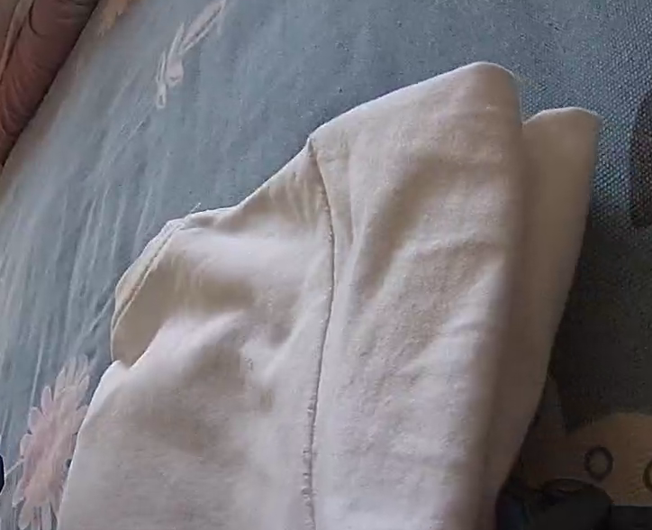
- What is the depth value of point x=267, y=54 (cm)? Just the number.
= 35.3
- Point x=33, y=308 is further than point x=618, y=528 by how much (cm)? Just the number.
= 51.5
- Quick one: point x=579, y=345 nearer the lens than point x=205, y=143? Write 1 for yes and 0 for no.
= 1
